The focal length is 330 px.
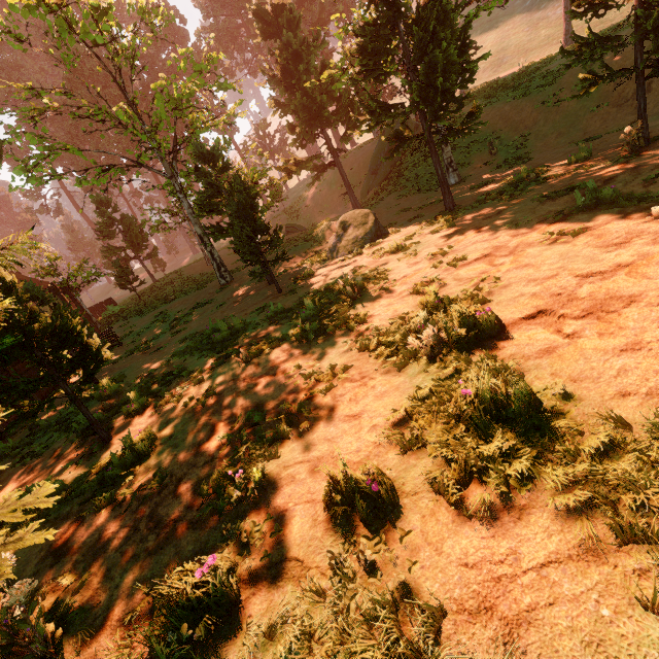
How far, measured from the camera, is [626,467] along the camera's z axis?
231 cm

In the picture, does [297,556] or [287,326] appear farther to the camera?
[287,326]

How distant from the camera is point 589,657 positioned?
167cm

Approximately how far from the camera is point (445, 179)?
12.4 metres

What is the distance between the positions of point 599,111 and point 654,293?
1691cm

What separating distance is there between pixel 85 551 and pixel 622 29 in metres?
28.7

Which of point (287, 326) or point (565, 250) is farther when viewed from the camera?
point (287, 326)

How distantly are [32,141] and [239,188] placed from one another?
10.0 m

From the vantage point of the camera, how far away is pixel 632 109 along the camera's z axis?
543 inches

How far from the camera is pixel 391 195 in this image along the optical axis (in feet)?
67.2

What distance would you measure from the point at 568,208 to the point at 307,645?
9108mm

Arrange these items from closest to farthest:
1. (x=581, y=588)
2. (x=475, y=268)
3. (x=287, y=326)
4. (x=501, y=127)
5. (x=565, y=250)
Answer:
(x=581, y=588)
(x=565, y=250)
(x=475, y=268)
(x=287, y=326)
(x=501, y=127)

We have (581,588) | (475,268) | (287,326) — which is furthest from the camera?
(287,326)

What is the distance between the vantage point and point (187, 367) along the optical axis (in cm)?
892

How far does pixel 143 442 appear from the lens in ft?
18.3

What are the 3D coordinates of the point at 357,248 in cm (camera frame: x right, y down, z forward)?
(116, -331, 1351)

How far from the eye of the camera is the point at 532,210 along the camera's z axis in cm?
845

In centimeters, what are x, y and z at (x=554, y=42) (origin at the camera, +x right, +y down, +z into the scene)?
(2130, -2714, 3119)

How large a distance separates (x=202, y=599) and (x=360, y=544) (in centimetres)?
139

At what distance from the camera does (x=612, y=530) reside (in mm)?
2080

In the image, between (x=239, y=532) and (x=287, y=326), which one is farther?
(x=287, y=326)

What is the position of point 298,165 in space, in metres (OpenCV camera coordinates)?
(-2.13, -11.15, 22.38)

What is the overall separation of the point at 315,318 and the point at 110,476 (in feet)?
16.2
